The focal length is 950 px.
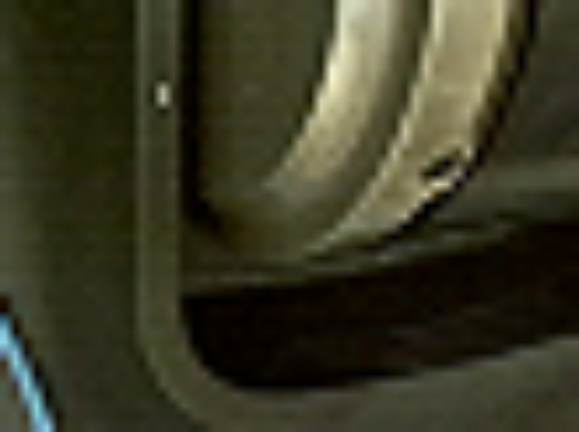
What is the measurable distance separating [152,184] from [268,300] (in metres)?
0.097

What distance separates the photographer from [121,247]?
0.649 feet

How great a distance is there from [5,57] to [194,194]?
4.8 cm

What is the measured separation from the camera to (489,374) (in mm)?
254

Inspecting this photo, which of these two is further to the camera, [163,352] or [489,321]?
[489,321]

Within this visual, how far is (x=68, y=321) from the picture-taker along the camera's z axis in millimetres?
204

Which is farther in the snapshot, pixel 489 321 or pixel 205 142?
pixel 489 321

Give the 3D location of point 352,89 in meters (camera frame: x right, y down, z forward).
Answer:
(0.010, -0.021, 0.157)

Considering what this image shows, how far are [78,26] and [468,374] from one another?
0.134 meters

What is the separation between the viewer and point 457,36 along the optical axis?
150 mm

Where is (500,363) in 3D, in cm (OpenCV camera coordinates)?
(5.6, 4.0, 25.6)

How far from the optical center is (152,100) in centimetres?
18.3

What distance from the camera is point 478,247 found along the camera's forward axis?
0.327 metres

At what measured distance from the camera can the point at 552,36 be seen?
16.0 centimetres

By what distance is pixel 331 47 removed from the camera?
155 millimetres

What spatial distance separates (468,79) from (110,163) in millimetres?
76

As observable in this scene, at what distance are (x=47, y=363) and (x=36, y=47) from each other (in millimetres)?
69

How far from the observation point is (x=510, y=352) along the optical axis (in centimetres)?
25.8

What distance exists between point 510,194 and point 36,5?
10.2cm

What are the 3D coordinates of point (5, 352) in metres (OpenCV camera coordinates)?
(-0.059, 0.029, 0.192)
